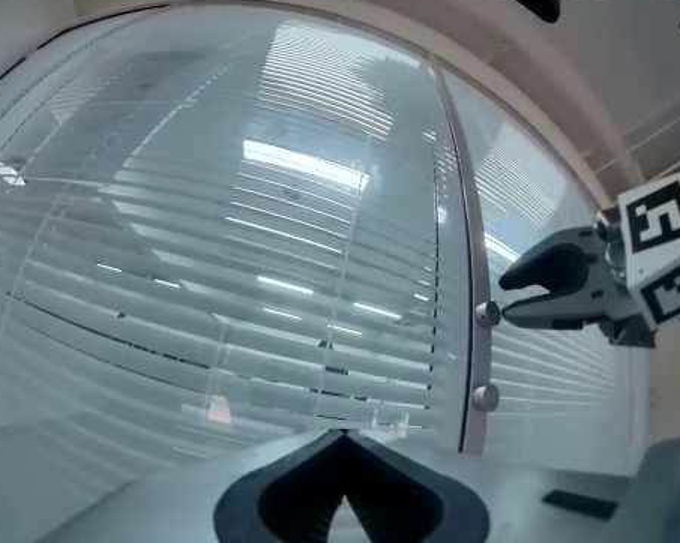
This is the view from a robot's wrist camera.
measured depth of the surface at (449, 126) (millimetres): 459
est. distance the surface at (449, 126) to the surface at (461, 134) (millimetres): 34
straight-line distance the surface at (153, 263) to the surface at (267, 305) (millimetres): 122
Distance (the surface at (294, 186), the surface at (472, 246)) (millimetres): 245
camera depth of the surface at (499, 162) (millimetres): 498
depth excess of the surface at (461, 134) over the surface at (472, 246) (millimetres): 152
